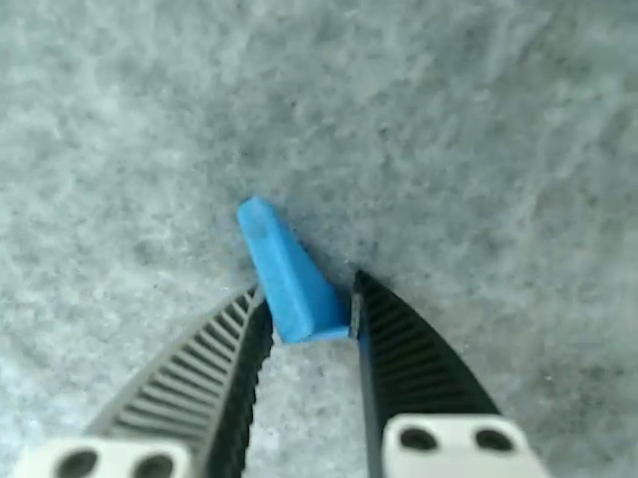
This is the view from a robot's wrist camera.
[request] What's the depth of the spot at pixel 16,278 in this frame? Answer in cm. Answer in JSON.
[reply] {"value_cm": 11.6}
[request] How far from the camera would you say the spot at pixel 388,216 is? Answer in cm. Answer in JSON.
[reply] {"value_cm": 11.0}
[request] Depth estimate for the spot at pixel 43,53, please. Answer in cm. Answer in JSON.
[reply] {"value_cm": 9.2}
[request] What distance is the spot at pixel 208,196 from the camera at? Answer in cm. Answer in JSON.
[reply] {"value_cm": 10.6}
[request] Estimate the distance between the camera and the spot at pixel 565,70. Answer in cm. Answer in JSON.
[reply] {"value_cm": 9.5}
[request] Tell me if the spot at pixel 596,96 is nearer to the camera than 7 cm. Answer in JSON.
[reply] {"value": false}
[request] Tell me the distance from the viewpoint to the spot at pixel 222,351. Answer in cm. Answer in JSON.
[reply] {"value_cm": 9.6}
